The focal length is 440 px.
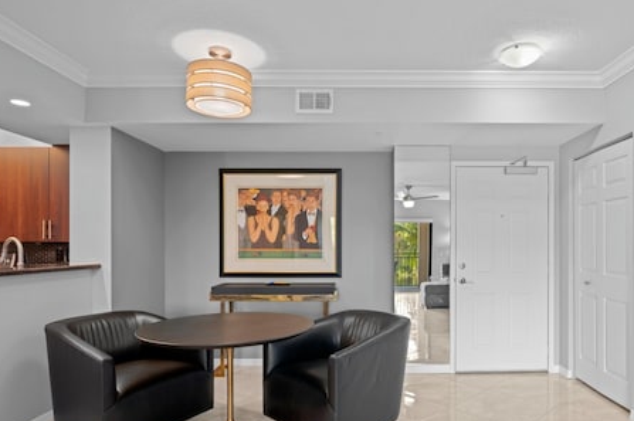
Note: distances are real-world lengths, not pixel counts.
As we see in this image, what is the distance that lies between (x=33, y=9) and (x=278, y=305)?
3.09m

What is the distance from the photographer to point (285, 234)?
450 cm

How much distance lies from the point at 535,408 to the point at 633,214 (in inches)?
62.9

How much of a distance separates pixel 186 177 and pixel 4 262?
1.88 meters

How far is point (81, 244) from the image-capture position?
3674 millimetres

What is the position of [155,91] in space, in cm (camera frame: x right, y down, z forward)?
(-123, -91, 362)

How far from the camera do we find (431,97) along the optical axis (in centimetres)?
338

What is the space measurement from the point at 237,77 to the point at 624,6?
2.23 meters

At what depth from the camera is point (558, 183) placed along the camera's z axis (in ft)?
13.0

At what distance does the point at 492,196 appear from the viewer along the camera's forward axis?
159 inches

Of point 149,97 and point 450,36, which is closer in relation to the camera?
point 450,36

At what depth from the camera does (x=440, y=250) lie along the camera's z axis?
4055 millimetres

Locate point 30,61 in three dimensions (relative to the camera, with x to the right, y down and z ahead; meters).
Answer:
(-1.86, -0.96, 3.17)

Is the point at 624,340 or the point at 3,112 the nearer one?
the point at 624,340

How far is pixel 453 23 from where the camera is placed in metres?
2.58

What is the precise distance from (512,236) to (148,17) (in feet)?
11.1

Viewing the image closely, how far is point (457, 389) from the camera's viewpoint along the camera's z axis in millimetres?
3549

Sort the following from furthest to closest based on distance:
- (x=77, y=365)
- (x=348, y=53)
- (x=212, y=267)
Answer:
(x=212, y=267)
(x=348, y=53)
(x=77, y=365)

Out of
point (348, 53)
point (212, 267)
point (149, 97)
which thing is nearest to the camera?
point (348, 53)

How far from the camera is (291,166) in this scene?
454 cm

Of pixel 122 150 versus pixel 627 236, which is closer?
pixel 627 236

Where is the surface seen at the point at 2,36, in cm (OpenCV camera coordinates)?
(-187, -103, 293)

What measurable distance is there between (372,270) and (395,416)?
1850mm
